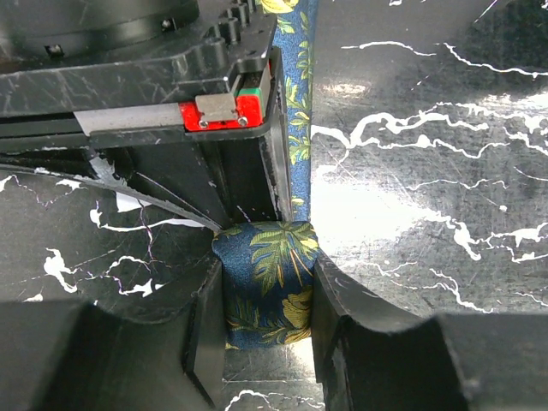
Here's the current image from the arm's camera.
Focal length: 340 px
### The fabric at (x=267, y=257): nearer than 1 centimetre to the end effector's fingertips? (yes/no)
No.

